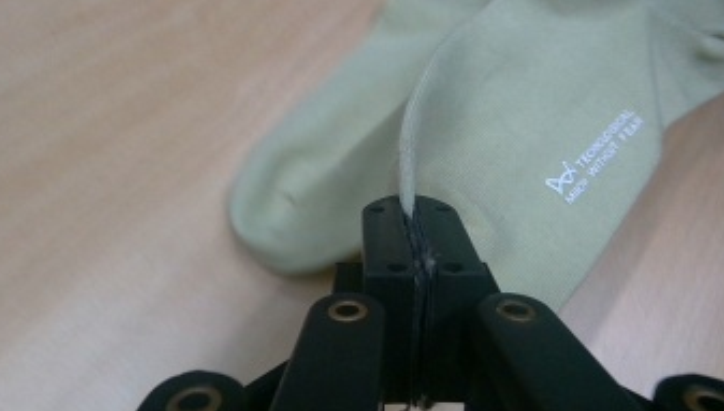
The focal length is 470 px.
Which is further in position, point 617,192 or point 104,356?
point 104,356

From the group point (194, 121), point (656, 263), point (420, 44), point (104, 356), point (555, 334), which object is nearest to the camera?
point (555, 334)

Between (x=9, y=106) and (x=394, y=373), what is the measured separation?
0.22 metres

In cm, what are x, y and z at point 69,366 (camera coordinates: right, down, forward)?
(-10.0, 5.5, 15.6)

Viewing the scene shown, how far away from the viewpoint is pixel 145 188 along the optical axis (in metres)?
0.19

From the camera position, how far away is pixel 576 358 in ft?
0.21

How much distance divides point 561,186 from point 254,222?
113 mm

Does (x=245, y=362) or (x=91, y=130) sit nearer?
(x=245, y=362)

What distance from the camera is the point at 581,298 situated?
0.17 m

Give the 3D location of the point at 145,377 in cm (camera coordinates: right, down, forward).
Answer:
(-7.4, 5.9, 15.6)

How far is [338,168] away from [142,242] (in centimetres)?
8.2

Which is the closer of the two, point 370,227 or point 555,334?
point 555,334

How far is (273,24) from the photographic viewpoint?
241mm

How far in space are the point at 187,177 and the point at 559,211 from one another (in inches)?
5.68

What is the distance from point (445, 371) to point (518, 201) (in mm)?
57

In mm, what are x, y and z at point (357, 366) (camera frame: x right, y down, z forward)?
(-1, 22, 62)

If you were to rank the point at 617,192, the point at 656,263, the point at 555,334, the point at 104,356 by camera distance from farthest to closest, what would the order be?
the point at 656,263 > the point at 104,356 > the point at 617,192 > the point at 555,334

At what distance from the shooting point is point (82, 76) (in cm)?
21.8

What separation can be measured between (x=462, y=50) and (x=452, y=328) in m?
0.09

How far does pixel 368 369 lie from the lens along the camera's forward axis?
62mm

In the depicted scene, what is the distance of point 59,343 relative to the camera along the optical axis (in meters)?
0.16

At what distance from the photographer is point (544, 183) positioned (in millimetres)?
128

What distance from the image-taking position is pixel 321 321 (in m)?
0.07
